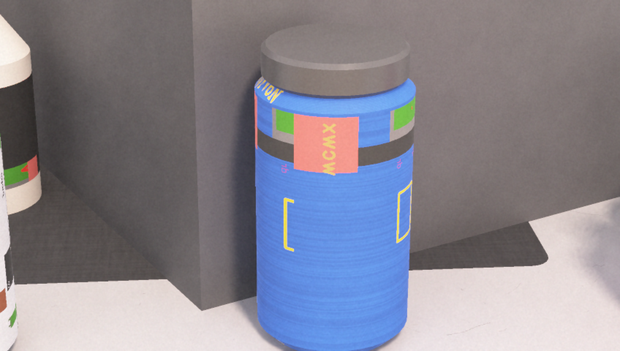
Is it the point at (484, 257) or the jar at (333, 186) that's farther from the camera? Answer in a sentence.
Of the point at (484, 257) and the jar at (333, 186), the more remote from the camera is the point at (484, 257).
Need to know how much deeper the point at (63, 44) is than the point at (259, 1). No need to be exact. Answer in a sentence.
Relative to the point at (259, 1), the point at (63, 44) is further back by 0.13 m.
Say which is more distant from the camera: the point at (538, 177) or the point at (379, 226). Answer in a sentence.
Between the point at (538, 177) and the point at (379, 226), the greater distance from the camera belongs to the point at (538, 177).
Depth reading at the point at (121, 145)? No need to be exact. Answer in a sentence.
The depth of the point at (121, 145) is 0.67 m.
